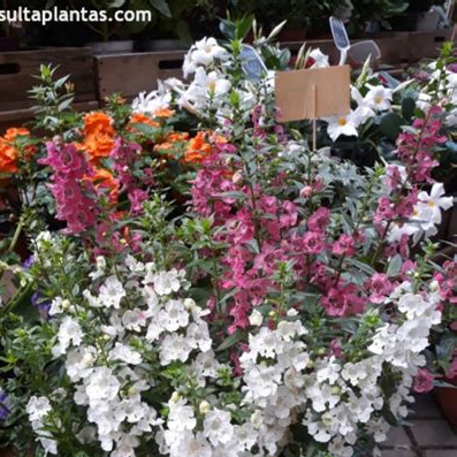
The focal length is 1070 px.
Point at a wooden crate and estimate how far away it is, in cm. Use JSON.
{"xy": [135, 71], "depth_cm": 190.7}
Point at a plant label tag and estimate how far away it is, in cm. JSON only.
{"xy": [313, 92], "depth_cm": 127.6}
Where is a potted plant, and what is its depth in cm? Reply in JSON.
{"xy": [208, 348], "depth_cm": 118.1}
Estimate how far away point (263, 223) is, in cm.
122.6
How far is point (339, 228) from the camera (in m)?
1.251
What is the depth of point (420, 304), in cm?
114.3
